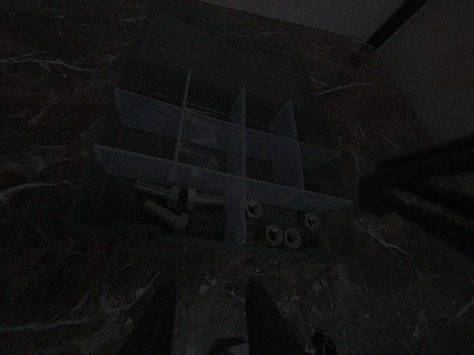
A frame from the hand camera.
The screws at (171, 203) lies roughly 13 centimetres from the fingertips.
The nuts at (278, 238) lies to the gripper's right.
